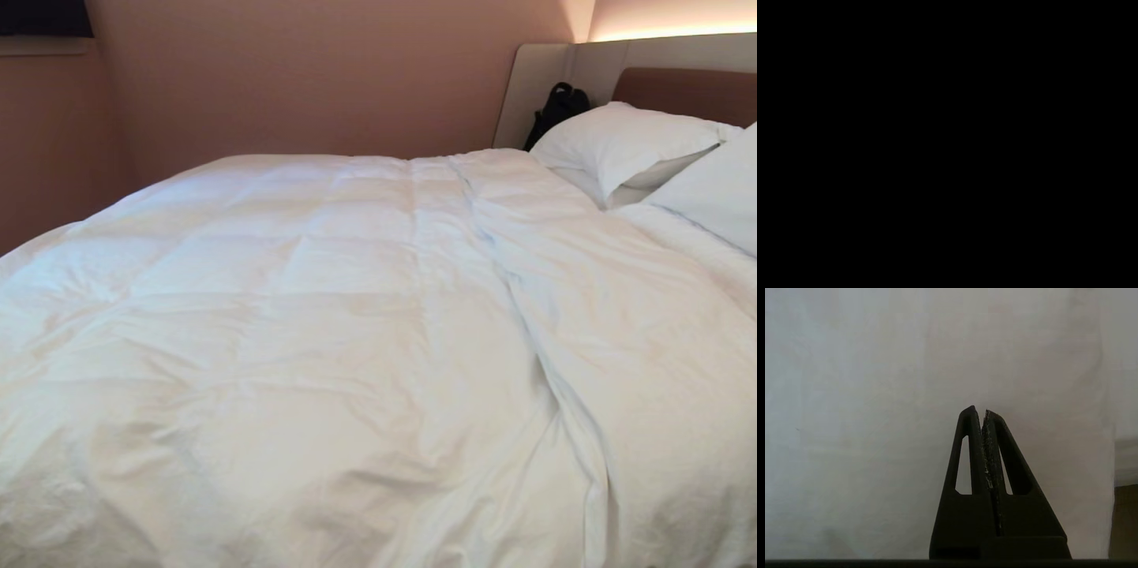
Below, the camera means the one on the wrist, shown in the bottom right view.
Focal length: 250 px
1. How far back from the lens is the duvet seen at column 850, row 405? Round it. Spell it out.
Seventeen centimetres.
2. Are the camera and pixel column 1095, row 382 separated by more than 30 centimetres? Answer yes or no.
No.
3. Need depth of pixel column 874, row 412 from the camera. Round it. Spell it out.
Seventeen centimetres.
4. Depth of pixel column 833, row 441 from the viewer? Round it. Spell it out.
Seventeen centimetres.
5. Estimate how far from the lens pixel column 841, row 467 is. Round it. Spell it out.
Seventeen centimetres.
